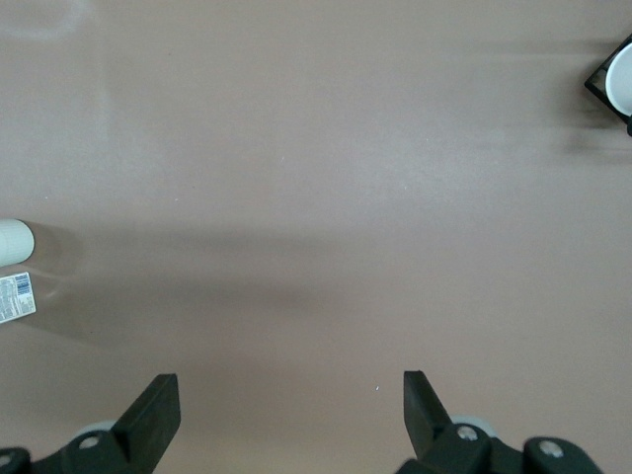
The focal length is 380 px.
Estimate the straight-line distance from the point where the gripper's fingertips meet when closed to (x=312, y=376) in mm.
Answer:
496

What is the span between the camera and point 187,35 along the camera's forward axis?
58.6cm

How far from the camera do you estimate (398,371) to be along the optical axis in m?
0.614

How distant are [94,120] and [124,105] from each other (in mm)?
60

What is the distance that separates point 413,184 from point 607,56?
1.037 feet

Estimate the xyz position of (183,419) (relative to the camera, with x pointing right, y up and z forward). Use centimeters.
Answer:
(-23.6, -31.6, 66.3)

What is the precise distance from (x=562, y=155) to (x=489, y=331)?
0.927 ft

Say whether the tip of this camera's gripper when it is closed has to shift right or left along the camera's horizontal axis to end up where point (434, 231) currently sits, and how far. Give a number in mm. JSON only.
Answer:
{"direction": "right", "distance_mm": 188}

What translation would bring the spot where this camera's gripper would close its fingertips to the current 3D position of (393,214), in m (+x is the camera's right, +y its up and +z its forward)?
(0.126, 0.096, 0.422)

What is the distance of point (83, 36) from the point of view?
1.979ft

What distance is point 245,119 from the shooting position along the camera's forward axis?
0.592m

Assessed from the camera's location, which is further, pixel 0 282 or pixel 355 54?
pixel 0 282

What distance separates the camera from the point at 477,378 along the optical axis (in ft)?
1.974

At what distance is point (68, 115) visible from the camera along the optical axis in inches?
24.46

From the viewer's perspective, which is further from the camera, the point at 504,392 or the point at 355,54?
the point at 504,392

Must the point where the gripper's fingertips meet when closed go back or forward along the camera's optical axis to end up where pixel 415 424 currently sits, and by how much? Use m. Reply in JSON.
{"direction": "back", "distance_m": 0.032}

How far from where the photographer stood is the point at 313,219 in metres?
0.599

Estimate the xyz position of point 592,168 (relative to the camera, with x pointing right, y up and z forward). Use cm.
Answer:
(39.8, 10.2, 54.8)

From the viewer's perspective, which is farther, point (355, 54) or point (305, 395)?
point (305, 395)

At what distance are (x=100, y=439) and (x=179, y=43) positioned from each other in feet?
2.042

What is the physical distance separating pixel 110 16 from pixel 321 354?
24.95 inches

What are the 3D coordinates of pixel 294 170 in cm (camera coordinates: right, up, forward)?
(-3.7, 10.6, 59.3)

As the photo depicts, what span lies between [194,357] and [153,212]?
0.832 ft

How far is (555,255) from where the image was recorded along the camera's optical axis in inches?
22.33

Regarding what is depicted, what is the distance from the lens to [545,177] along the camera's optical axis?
55.6cm
